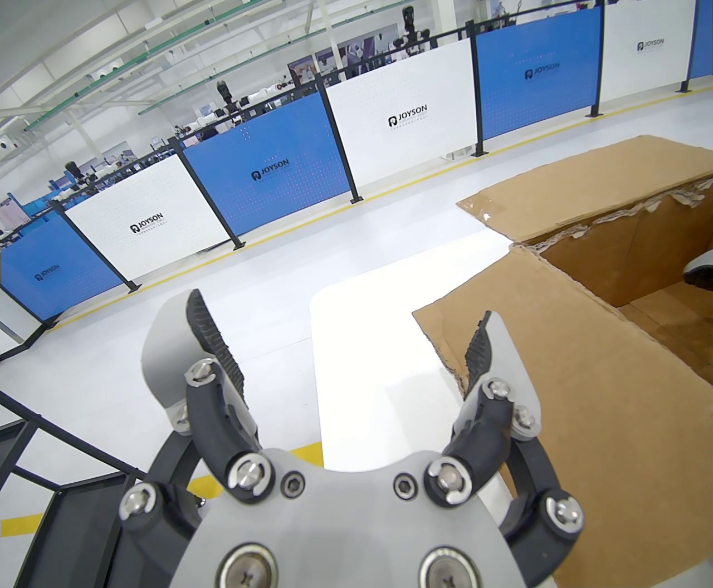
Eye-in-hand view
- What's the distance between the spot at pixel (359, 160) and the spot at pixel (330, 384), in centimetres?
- 268.2 cm
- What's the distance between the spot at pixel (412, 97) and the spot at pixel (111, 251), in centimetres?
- 332.4 cm
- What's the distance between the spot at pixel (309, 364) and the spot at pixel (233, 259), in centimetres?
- 172.1 cm
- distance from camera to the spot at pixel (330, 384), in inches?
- 15.2 in
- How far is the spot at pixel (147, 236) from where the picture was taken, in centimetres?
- 263.8 cm
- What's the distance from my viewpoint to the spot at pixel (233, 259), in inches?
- 103.8 in
